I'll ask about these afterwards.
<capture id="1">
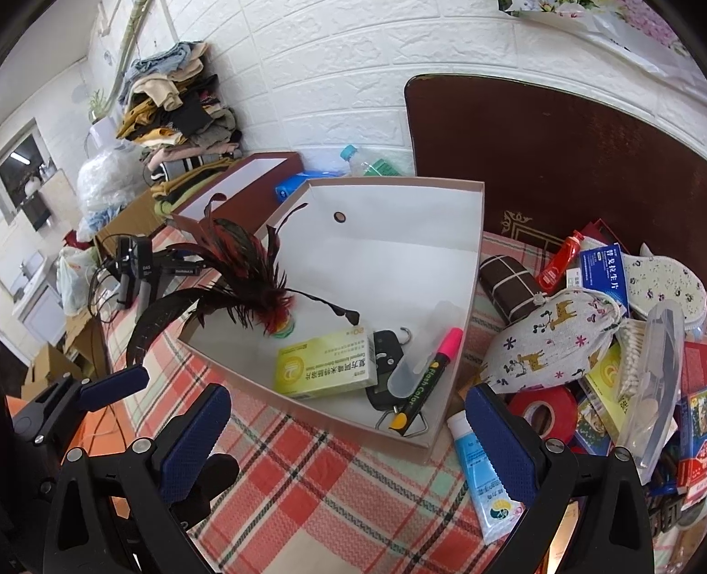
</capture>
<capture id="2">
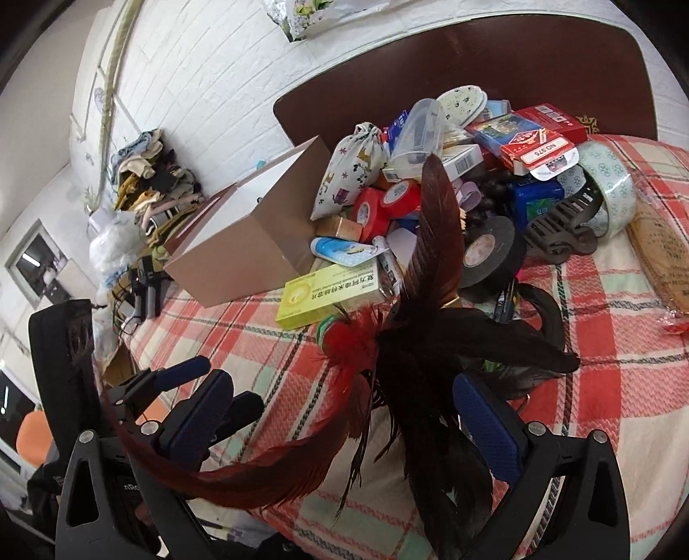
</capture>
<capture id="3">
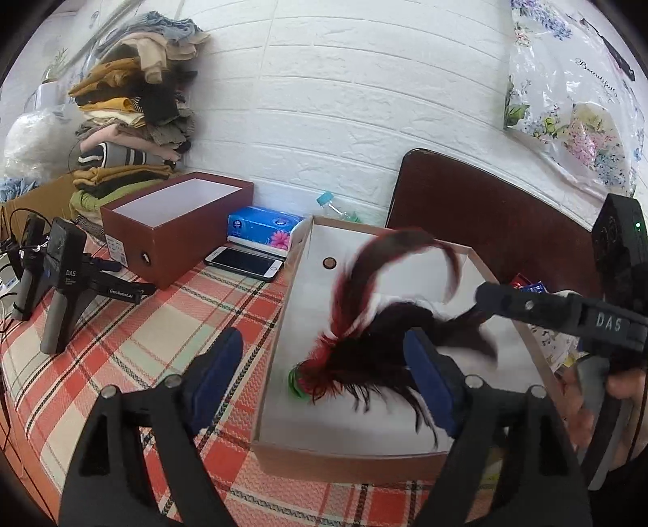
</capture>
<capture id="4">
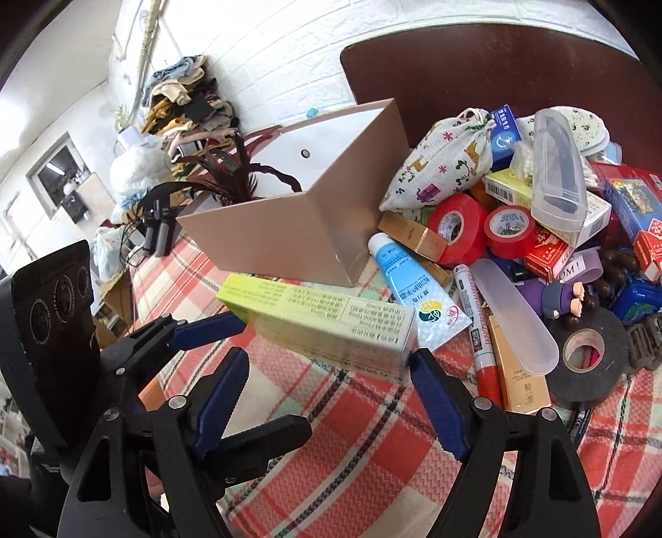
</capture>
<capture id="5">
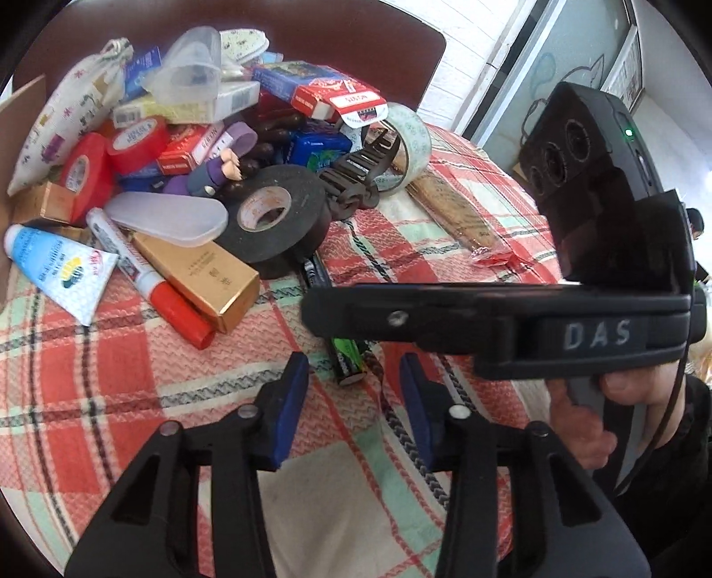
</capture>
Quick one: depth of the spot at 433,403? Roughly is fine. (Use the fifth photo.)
0.08 metres
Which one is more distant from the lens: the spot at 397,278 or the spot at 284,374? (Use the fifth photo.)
the spot at 397,278
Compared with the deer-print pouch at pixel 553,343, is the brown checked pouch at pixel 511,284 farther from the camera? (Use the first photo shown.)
yes
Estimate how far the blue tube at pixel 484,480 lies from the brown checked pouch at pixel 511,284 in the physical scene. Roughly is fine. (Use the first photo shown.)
0.22 metres
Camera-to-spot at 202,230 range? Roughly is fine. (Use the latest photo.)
0.10 metres
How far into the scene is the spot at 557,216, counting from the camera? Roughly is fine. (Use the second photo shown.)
0.17 metres
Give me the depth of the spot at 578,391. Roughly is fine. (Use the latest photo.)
0.08 metres
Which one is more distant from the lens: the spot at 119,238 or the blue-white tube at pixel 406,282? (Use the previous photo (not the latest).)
the spot at 119,238
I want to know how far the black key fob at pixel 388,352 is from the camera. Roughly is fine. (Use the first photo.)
0.29 metres
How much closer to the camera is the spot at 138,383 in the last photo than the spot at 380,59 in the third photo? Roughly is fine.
0.24 metres
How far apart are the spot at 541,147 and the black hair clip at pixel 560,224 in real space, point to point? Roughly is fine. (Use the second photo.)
0.07 metres
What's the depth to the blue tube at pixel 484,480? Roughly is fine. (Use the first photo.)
0.19 metres
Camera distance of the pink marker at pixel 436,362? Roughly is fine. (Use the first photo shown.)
0.27 metres
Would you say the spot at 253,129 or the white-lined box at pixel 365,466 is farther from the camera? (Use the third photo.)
the spot at 253,129
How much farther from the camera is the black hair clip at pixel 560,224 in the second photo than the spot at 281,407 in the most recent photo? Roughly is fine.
0.08 metres
